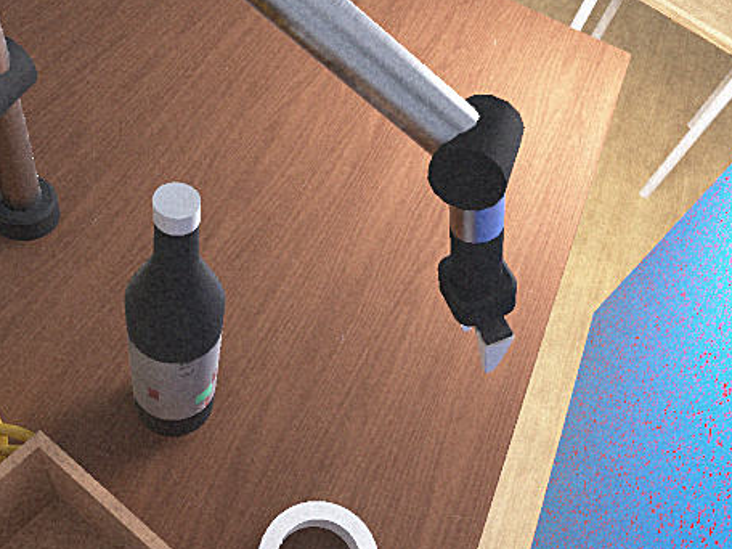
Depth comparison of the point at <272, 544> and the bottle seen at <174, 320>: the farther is the point at <272, 544>.
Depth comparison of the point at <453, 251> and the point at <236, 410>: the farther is the point at <236, 410>.
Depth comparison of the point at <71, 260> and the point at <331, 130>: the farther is the point at <331, 130>.
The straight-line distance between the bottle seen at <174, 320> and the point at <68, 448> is 22.5 cm.
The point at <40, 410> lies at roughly 66.3 cm from the camera.
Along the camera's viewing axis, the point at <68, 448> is 64.8 cm out.
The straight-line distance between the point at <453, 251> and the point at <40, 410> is 41.1 cm.
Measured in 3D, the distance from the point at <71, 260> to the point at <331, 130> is 37.6 cm.
